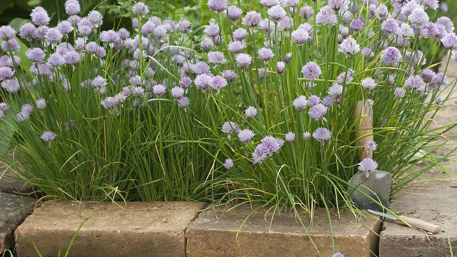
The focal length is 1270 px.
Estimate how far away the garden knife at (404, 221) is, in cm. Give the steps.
Edges: (368, 209), (440, 231)
Actual size across the line of sight ≈ 9.7 cm
Size in pixels = √((440 − 368)² + (231 − 209)²) = 75 px
Depth = focal length × actual size / size in pixels = 1270 × 9.7 / 75 = 164.3 cm
